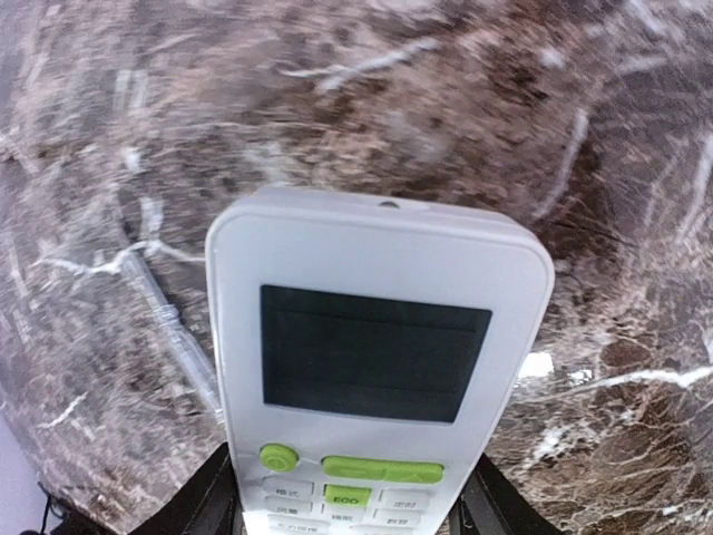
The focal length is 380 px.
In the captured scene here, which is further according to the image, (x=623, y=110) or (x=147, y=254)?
(x=147, y=254)

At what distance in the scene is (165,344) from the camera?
0.202 meters

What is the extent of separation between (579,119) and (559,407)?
0.108 meters

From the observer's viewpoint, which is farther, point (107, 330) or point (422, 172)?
point (107, 330)

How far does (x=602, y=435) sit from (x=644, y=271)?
0.235 feet

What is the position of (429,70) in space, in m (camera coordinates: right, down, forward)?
(0.029, -0.068, 0.117)

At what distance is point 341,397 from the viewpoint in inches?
2.60

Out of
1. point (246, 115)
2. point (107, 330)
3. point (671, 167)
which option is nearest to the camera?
point (671, 167)

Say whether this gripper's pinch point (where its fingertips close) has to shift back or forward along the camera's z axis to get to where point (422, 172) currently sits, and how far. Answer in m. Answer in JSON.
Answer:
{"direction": "forward", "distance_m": 0.034}

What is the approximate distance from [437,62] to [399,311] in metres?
0.098

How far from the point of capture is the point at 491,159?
118 millimetres

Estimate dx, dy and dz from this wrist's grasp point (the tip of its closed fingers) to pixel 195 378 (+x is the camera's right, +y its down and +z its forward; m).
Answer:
(-0.081, 0.007, 0.095)

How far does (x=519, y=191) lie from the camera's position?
11.7cm

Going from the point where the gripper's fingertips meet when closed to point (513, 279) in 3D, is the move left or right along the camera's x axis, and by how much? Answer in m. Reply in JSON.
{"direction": "right", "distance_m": 0.025}

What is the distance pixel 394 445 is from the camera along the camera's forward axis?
0.231 ft

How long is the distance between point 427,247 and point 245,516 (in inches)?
3.34

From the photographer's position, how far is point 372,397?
0.066m

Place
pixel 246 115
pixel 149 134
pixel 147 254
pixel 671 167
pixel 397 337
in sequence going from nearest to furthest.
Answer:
pixel 397 337, pixel 671 167, pixel 246 115, pixel 149 134, pixel 147 254

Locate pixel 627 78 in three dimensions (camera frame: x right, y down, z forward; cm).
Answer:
(9.4, -6.3, 9.2)

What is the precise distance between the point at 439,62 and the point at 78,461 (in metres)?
0.524

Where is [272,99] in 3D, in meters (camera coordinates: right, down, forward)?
(-0.029, -0.067, 0.140)

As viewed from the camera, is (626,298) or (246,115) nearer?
(626,298)

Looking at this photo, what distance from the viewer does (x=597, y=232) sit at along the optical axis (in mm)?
110

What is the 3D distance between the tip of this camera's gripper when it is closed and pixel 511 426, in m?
0.084

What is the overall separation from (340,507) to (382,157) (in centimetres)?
11.0

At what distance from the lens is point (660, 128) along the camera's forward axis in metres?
0.092

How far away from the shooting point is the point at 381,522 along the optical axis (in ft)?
0.270
